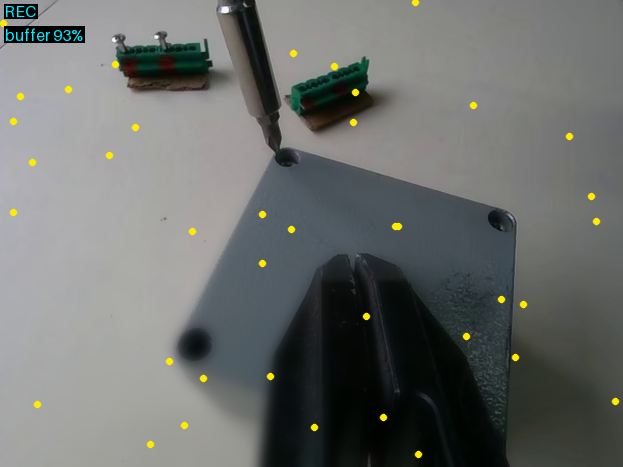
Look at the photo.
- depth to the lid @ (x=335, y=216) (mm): 115
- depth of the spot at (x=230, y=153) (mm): 200
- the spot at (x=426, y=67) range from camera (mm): 249
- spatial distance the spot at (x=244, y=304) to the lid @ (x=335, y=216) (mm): 36
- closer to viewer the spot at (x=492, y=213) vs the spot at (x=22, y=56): spot at (x=492, y=213)
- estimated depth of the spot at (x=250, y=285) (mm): 105
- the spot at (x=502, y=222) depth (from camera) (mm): 121
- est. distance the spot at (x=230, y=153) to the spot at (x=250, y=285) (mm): 112
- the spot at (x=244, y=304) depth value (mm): 102
